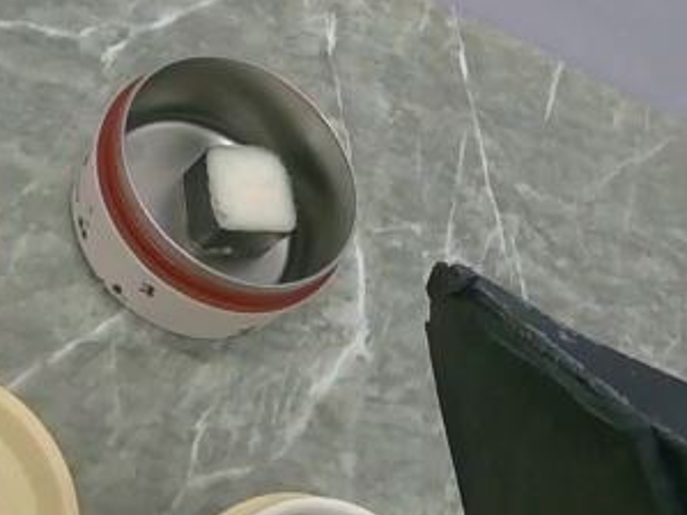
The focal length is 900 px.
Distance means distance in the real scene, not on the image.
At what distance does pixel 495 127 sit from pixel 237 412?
0.270m

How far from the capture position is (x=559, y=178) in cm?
57.7

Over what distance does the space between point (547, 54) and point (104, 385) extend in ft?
1.362

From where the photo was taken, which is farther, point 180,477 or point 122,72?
point 122,72

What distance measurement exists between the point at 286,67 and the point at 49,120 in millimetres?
147

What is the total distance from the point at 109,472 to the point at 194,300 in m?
0.072

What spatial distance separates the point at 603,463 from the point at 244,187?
31.1 cm

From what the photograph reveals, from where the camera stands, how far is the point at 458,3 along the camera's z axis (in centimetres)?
60.0

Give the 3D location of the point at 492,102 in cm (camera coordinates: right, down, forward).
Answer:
(9.2, -9.7, 57.3)

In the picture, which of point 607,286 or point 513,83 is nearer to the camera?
point 607,286

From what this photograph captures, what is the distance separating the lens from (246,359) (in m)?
0.393

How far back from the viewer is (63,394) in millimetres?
339

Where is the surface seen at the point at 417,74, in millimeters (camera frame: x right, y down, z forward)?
(44, -110, 545)

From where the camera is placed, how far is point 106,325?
0.361 metres

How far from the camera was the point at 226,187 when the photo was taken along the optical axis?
382 mm

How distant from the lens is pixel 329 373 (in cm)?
41.5

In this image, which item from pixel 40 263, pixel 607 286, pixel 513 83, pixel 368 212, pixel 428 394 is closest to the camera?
pixel 40 263

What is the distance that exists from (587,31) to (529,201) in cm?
15.4

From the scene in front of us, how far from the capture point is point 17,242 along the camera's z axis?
353mm

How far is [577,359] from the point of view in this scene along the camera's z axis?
0.105m

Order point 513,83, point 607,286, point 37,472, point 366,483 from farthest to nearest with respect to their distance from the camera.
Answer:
point 513,83 → point 607,286 → point 366,483 → point 37,472

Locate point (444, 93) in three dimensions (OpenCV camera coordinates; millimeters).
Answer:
(60, -100, 551)

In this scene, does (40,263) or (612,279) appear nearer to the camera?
(40,263)
